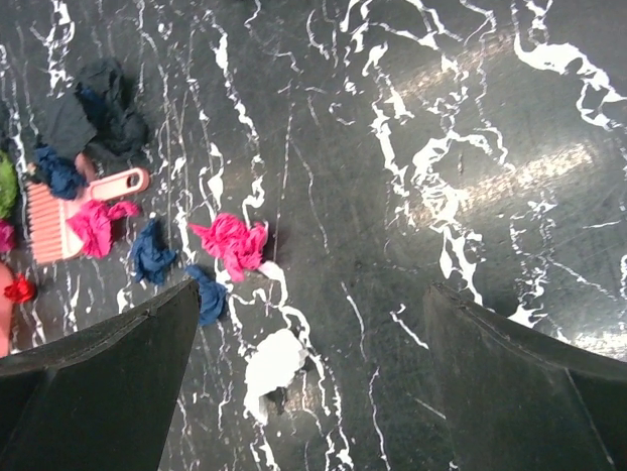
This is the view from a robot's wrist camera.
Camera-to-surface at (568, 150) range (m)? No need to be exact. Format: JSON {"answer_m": 0.21}
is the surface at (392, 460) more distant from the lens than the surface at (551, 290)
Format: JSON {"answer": true}
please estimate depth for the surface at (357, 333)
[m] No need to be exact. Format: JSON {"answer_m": 0.27}
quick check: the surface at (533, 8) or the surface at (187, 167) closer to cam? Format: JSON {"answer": "surface at (533, 8)"}
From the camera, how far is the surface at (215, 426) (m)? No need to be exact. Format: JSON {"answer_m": 0.32}
